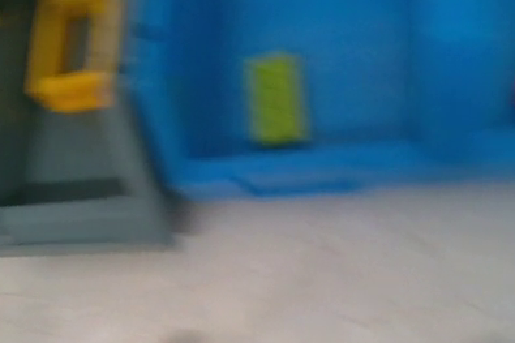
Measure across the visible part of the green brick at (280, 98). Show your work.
Actual span ≈ 4.2 cm
Edges: (245, 103), (304, 96)
Span in pixels = sqrt((304 - 245)^2 + (103 - 96)^2) = 59 px
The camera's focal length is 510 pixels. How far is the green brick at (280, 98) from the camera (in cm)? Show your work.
Distance from the camera = focal length * actual span / span in pixels = 510 * 4.2 / 59 = 36.3 cm
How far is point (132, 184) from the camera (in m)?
0.288
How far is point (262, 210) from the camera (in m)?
0.340
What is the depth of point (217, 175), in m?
0.296
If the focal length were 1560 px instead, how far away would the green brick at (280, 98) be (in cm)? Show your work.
Distance from the camera = focal length * actual span / span in pixels = 1560 * 4.2 / 59 = 111.1 cm
